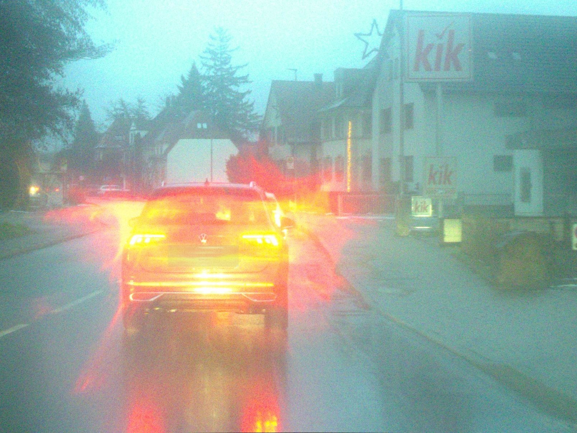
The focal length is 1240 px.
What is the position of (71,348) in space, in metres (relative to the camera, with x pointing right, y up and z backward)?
(-2.17, -1.31, -12.36)

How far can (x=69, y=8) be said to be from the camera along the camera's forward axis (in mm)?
27072

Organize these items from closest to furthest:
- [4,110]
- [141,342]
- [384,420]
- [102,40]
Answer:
[384,420] < [141,342] < [102,40] < [4,110]

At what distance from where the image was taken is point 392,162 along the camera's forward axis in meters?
71.7

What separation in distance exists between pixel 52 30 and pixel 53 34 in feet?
0.36

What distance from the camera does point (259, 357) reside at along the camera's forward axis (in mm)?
12480

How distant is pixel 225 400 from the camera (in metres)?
12.5

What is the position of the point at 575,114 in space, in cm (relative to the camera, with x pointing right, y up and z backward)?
(1500, 529, -6468)

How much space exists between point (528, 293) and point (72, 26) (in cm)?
1582

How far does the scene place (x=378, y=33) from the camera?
37.2 m

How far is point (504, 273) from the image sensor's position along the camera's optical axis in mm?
18414

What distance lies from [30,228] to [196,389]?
90.2ft

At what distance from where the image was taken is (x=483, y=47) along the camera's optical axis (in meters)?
36.2

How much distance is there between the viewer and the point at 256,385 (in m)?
12.5

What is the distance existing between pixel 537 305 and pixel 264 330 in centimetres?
479

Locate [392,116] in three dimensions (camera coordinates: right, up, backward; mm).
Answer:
(6076, 5811, -71897)

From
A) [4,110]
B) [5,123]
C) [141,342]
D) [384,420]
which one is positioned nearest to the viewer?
[384,420]

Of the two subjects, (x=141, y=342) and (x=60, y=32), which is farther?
(x=60, y=32)

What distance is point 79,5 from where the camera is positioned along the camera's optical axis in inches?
1156

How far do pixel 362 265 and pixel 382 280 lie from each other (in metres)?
3.35

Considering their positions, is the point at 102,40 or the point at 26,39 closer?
the point at 26,39

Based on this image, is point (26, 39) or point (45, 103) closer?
point (26, 39)

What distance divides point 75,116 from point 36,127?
1.17m
